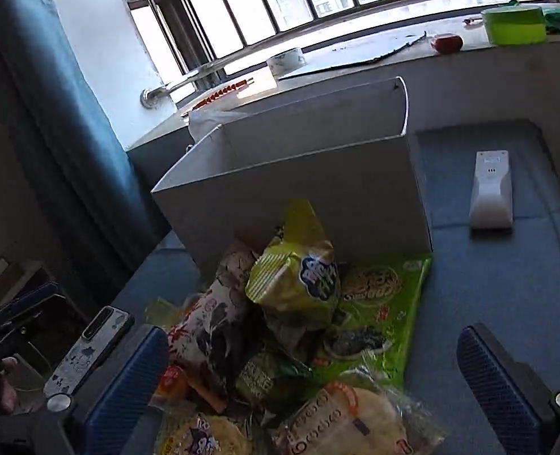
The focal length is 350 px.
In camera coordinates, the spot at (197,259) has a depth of 42.6 centimeters.
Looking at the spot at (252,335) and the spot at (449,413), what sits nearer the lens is the spot at (449,413).
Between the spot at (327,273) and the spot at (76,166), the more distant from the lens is the spot at (76,166).
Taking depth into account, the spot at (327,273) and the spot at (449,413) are 13.3 centimeters apart.
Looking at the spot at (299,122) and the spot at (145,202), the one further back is the spot at (145,202).
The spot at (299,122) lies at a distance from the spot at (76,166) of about 56.3 centimeters.
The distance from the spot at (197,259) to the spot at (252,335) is 17.1 centimeters.
